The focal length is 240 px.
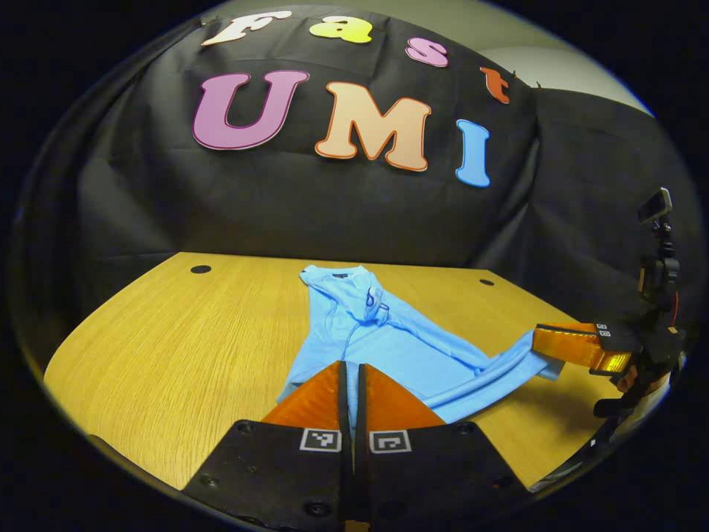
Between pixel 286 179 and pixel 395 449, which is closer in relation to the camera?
pixel 395 449

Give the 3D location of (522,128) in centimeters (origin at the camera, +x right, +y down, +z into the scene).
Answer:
(74.3, -70.5, 66.9)

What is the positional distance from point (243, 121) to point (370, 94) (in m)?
0.379

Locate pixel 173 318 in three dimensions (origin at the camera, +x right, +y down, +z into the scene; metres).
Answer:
(-0.294, 0.095, 0.293)

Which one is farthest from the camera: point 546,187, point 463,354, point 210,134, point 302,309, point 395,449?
point 546,187

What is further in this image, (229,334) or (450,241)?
(450,241)

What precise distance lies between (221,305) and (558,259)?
1049 mm

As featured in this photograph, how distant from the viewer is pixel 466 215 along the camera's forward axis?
740 mm

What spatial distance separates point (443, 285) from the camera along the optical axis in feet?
1.965

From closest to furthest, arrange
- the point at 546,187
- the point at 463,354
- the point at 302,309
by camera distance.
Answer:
the point at 463,354
the point at 302,309
the point at 546,187

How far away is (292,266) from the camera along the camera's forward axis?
1.979 feet

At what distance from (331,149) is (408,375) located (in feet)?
2.027

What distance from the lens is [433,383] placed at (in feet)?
0.806

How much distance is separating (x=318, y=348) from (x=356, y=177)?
20.57 inches

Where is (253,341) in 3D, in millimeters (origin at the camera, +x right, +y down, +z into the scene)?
(-140, 118, 290)

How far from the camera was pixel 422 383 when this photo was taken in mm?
244

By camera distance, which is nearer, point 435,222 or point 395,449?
point 395,449

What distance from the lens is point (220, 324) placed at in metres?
0.313

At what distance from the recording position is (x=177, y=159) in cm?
45.7

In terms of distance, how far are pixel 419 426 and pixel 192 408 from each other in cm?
22.6

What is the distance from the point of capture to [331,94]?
1.668ft

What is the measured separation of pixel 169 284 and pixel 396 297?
0.497m

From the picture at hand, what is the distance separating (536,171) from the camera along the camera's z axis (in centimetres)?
74.8
